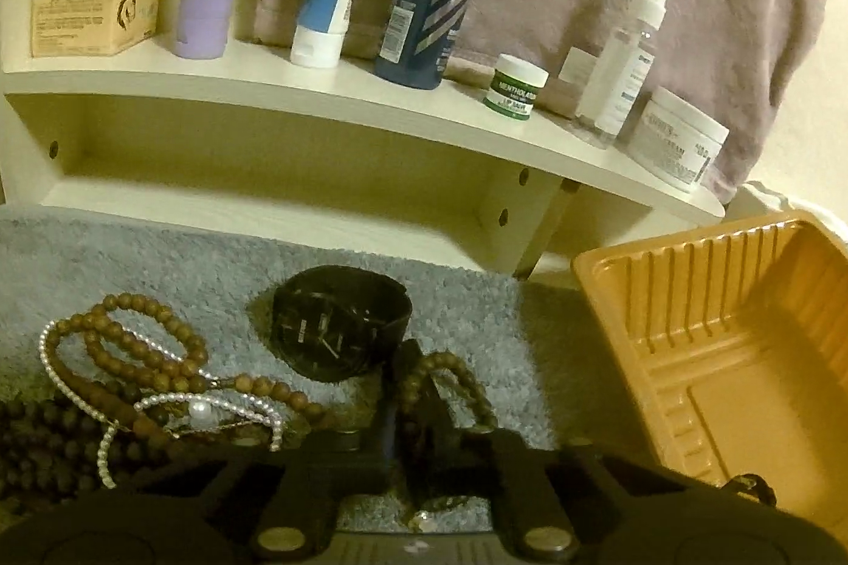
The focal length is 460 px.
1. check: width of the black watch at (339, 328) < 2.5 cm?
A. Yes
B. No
B
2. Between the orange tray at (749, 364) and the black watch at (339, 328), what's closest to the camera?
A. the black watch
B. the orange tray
A
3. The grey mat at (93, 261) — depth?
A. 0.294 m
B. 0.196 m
B
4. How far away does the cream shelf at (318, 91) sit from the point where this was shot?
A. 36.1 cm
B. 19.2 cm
B
